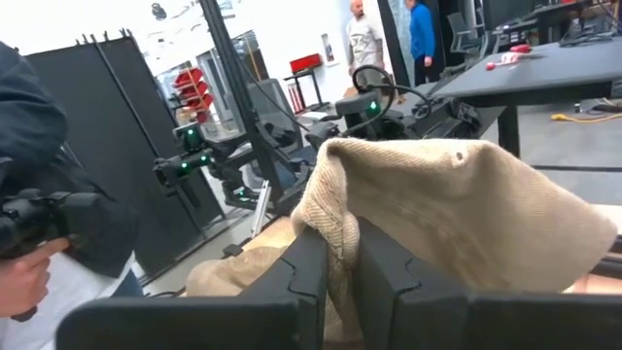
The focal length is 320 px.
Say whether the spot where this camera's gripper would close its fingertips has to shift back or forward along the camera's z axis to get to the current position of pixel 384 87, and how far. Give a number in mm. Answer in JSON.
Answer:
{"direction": "forward", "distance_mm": 383}

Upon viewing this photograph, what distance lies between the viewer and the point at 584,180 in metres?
1.989

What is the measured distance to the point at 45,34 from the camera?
10.739 ft

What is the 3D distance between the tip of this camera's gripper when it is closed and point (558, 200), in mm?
88

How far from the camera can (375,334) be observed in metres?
0.077

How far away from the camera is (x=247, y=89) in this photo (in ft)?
2.430

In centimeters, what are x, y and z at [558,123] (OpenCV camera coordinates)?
(228.1, -48.8, 283.8)

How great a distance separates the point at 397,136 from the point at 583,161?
244.5cm

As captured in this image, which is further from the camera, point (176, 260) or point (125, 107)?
point (176, 260)

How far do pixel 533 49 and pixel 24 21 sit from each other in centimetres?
432.6

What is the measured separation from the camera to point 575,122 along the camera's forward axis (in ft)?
9.094

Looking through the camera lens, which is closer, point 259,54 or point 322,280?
point 322,280

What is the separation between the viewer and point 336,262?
0.314 feet

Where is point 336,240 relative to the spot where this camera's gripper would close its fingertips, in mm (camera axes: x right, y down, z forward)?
(-2, 0, -15)

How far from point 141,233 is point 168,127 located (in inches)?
34.57

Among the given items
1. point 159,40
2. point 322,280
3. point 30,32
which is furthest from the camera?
point 159,40

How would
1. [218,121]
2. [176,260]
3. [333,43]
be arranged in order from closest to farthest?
[176,260] → [333,43] → [218,121]

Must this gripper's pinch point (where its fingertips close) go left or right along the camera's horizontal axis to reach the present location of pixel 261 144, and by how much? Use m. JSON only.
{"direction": "left", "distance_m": 0.123}

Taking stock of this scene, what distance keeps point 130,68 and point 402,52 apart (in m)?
4.333

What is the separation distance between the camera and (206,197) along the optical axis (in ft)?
9.413

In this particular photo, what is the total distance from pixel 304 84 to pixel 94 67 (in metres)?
4.236

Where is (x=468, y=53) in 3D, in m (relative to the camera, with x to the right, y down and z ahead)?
(2.871, -2.205, 5.574)

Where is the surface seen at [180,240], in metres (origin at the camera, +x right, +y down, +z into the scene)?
(-1.060, 0.523, 2.606)

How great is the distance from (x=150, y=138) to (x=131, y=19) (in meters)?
2.585

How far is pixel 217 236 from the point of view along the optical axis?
2778 mm

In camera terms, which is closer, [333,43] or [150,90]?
[150,90]

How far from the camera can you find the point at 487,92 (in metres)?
0.873
